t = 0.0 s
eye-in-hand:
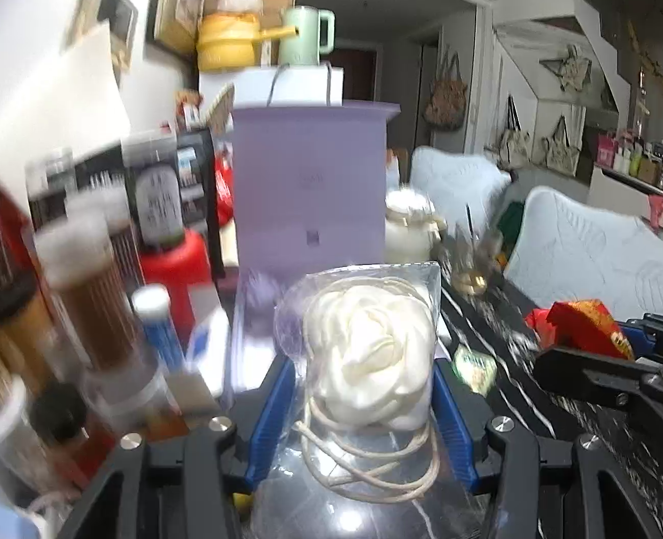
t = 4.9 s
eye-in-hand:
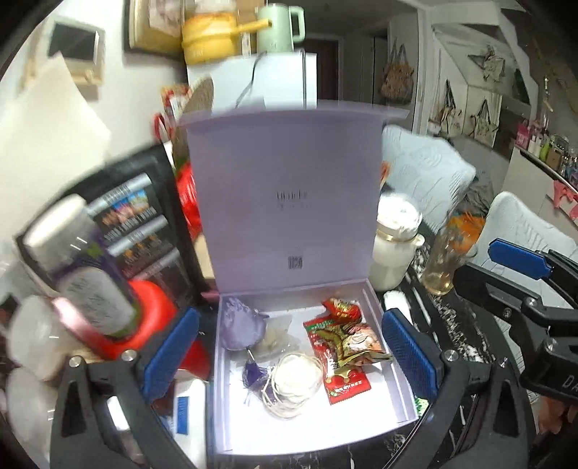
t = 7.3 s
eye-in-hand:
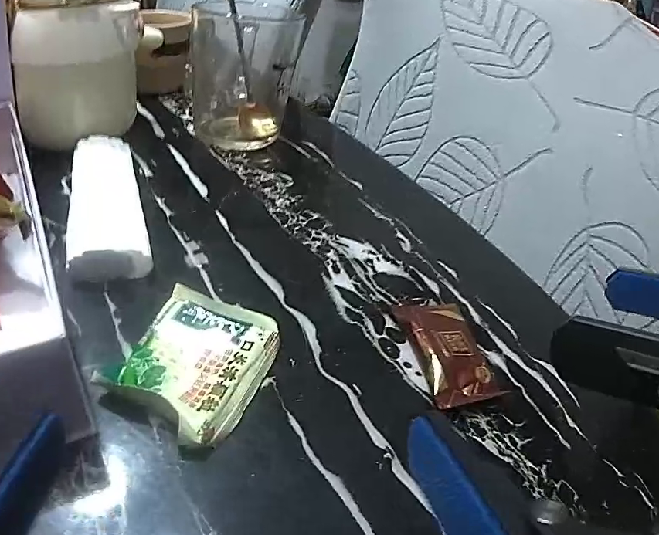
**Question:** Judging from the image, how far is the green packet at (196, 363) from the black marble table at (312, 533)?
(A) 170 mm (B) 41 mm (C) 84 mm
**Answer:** (C)

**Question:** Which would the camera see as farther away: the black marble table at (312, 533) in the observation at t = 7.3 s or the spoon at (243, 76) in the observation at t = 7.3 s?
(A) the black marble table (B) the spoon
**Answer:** (B)

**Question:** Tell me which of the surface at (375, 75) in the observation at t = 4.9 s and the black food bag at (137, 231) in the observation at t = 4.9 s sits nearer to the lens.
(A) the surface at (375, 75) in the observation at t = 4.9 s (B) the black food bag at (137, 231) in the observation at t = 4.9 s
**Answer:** (B)

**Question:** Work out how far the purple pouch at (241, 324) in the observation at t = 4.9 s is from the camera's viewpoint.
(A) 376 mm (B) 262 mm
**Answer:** (B)

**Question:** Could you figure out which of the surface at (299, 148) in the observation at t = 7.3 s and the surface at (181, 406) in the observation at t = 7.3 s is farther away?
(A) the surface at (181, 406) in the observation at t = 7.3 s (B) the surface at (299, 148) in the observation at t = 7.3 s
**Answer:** (B)

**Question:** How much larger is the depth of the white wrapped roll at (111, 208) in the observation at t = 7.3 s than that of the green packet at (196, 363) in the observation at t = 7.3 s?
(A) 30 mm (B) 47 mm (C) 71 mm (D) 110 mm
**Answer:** (B)

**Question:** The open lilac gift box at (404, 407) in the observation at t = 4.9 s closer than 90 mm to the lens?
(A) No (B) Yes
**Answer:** (A)

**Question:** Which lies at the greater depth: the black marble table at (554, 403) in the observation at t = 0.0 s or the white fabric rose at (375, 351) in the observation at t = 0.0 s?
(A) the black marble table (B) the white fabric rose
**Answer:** (A)

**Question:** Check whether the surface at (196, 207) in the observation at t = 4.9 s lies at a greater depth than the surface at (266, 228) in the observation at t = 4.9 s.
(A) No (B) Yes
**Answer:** (B)

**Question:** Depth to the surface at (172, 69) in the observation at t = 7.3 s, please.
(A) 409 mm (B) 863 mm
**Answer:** (A)

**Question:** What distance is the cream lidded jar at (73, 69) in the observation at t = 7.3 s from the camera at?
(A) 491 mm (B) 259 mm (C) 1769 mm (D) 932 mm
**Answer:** (B)

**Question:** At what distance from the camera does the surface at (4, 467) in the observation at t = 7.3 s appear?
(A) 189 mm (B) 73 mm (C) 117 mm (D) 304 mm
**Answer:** (B)

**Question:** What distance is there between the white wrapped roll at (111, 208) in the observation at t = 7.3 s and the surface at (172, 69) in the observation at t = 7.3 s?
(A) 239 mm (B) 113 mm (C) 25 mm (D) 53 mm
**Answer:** (A)

